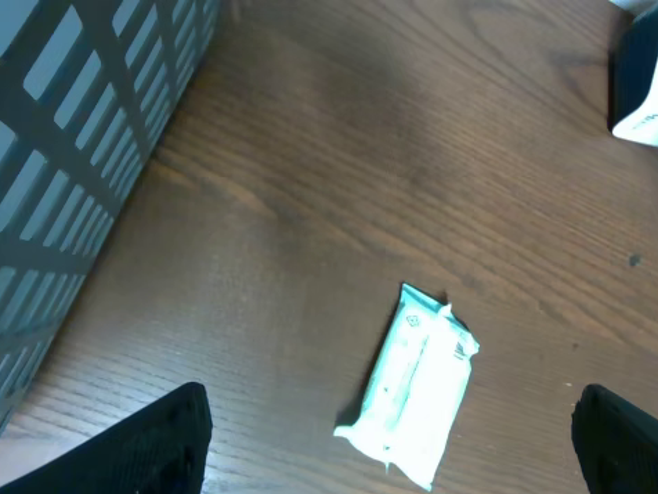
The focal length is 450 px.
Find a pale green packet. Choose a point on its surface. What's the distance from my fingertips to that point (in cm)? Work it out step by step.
Where the fingertips would meet: at (384, 409), depth ≈ 9.5 cm
Pale green packet: at (400, 431), depth ≈ 32.5 cm
Forward = object depth - fingertip depth = 32.5 - 9.5 = 23.0 cm
Right of the fingertips ≈ 0.9 cm
Down from the fingertips ≈ 9.7 cm
Straight-line distance = √(forward² + right² + down²) = √(23.0² + 0.9² + 9.7²) = 25.0 cm
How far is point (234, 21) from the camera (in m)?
0.349
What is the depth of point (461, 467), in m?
0.363
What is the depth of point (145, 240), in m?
0.310
